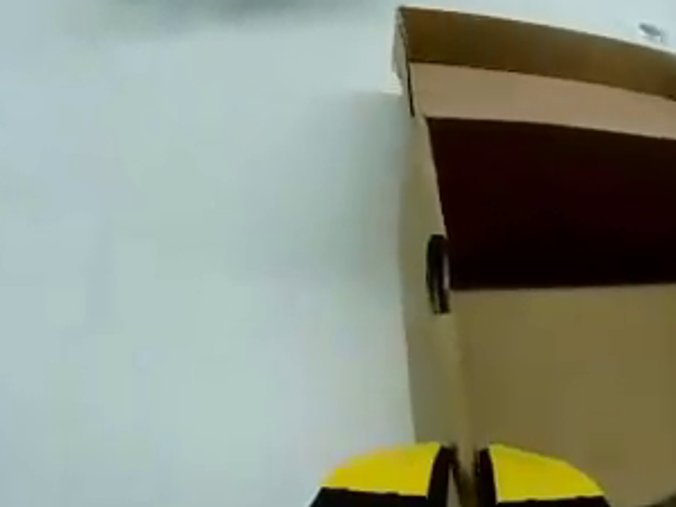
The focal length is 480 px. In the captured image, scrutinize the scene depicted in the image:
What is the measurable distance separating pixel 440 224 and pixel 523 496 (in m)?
0.086

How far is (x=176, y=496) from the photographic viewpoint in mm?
182

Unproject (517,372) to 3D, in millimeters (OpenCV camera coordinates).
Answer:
(79, 55, 199)

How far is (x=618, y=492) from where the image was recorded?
0.157 metres

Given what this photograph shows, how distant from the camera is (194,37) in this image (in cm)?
40.4

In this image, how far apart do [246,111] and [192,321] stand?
16.6 cm

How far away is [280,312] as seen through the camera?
0.236m

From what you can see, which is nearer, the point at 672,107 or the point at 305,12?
the point at 672,107

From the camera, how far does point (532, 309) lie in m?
0.219

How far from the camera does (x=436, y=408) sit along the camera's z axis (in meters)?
0.135

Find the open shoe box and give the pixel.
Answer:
(670, 361)

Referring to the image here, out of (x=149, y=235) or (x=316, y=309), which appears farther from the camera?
(x=149, y=235)

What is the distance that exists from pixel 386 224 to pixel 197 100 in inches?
7.31

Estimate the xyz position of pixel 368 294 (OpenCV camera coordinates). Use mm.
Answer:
(15, 21, 241)

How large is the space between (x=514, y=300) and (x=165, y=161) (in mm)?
235

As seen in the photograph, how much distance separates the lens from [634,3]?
0.513m

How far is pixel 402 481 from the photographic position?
3.57 inches

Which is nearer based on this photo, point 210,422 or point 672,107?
point 210,422
